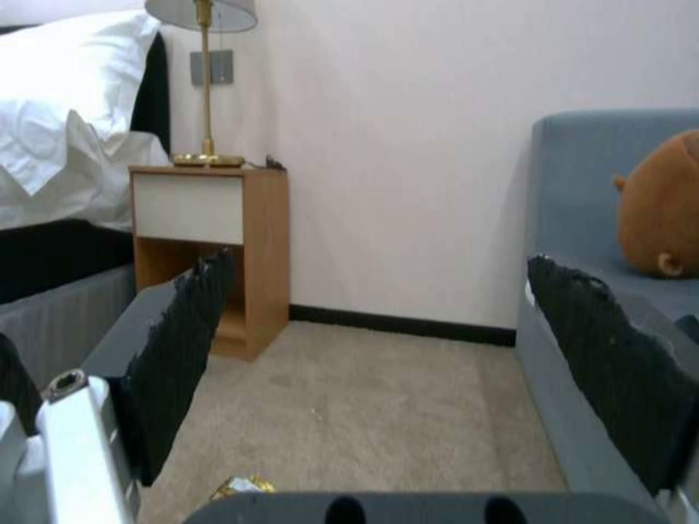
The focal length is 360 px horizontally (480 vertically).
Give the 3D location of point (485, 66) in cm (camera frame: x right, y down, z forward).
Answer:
(44.2, -47.6, 113.7)

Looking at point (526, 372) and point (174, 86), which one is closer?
point (526, 372)

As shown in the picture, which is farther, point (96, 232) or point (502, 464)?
point (96, 232)

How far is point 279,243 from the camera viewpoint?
1255 millimetres

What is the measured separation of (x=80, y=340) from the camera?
3.319ft

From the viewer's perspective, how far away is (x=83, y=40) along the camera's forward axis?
117.9 cm

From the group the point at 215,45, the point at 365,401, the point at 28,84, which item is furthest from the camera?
the point at 215,45

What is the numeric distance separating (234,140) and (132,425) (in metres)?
1.40

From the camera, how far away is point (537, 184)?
1.03 meters

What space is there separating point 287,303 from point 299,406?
48.5 cm

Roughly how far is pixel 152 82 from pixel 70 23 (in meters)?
0.27

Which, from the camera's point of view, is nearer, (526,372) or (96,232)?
(526,372)

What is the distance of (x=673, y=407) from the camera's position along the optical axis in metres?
0.07

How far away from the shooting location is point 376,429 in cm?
83.6

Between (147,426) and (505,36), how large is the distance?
4.256 feet

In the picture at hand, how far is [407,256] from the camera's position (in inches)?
50.02

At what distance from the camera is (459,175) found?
1.20 m

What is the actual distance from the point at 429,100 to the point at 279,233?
618mm

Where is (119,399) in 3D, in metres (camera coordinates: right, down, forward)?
(-0.046, 0.021, 0.071)

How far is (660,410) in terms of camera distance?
0.07 m

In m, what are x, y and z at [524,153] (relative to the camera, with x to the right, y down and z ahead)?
(0.572, -0.267, 1.143)

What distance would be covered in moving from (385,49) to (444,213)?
468 millimetres

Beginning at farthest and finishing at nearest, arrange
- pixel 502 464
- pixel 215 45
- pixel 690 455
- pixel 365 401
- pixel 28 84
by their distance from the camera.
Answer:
pixel 215 45 → pixel 28 84 → pixel 365 401 → pixel 502 464 → pixel 690 455
